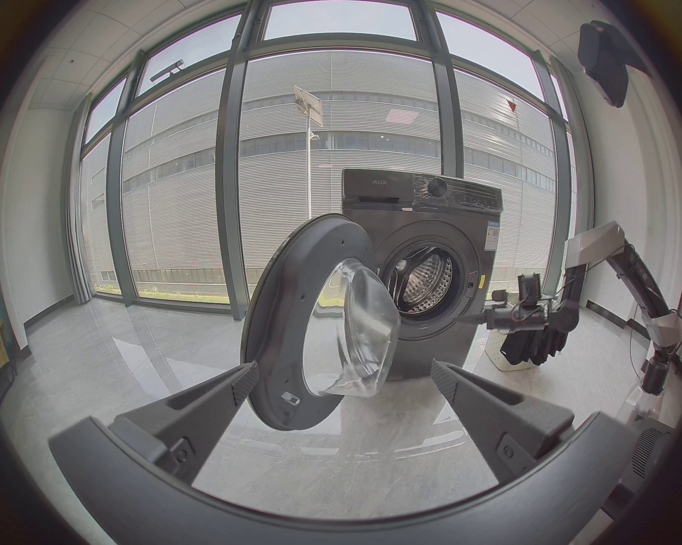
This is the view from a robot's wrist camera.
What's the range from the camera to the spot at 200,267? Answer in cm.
It's 125.3 centimeters away.

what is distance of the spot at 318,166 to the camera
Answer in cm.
107.0 centimeters or so.

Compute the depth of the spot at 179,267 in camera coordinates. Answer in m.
About 1.250 meters.

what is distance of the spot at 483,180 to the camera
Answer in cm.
Looks like 103.4 centimeters.

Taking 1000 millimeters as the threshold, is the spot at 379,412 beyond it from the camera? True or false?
False

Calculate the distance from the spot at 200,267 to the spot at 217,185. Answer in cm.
It's about 68.8 centimeters.

